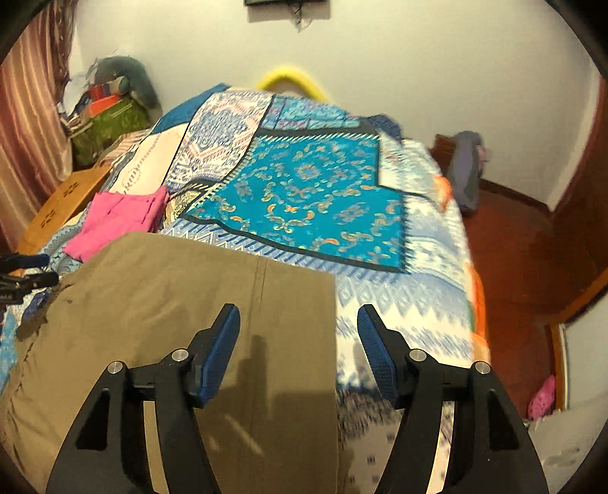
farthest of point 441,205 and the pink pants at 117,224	The pink pants at 117,224.
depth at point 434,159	62.2 centimetres.
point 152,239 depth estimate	18.5 centimetres.
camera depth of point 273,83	105.9 centimetres.
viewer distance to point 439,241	23.3 centimetres.
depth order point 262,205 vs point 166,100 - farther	Point 166,100.
